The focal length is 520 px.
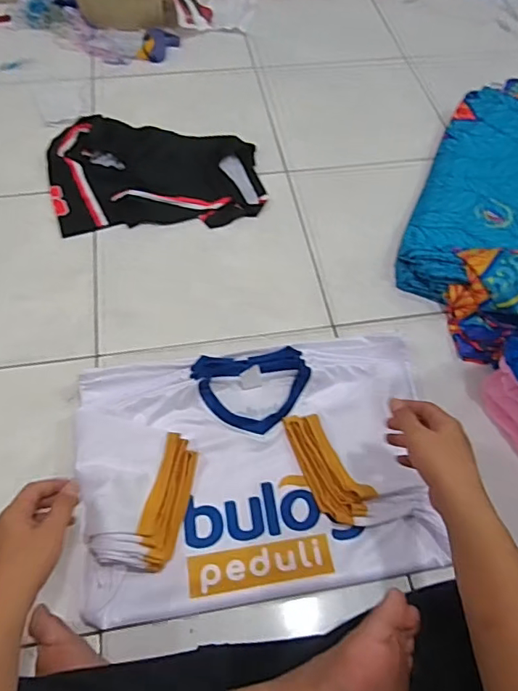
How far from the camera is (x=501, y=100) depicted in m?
1.17

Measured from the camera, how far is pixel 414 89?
129.0 cm

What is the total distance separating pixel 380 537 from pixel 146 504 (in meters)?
0.32

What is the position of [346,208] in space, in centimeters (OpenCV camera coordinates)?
(17.6, -27.5, 104.8)

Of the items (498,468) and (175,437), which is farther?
(498,468)

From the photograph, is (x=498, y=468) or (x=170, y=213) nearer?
(x=498, y=468)

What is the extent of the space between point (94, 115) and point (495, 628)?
1.17 m

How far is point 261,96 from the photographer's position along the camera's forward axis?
4.111ft

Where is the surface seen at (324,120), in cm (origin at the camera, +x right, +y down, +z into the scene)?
(15.3, -52.5, 121.7)

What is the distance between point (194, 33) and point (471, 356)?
3.640ft

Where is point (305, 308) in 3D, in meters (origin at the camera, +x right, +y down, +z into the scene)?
(0.082, -0.066, 0.923)

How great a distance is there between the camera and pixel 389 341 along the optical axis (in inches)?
33.02

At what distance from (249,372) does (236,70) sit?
91.9cm

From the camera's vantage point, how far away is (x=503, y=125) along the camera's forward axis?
3.681 ft

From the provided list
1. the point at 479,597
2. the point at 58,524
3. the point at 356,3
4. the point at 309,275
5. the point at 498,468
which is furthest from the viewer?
the point at 356,3

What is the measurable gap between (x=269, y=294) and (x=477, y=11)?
1336 millimetres

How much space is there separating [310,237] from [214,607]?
2.155 feet

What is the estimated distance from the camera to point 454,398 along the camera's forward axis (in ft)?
2.76

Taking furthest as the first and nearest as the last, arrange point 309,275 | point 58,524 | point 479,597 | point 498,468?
point 309,275
point 498,468
point 58,524
point 479,597

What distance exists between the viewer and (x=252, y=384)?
2.600 ft

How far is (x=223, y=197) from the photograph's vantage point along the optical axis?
3.405 feet

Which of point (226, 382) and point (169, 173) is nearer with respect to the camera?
point (226, 382)

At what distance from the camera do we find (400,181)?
108.2cm
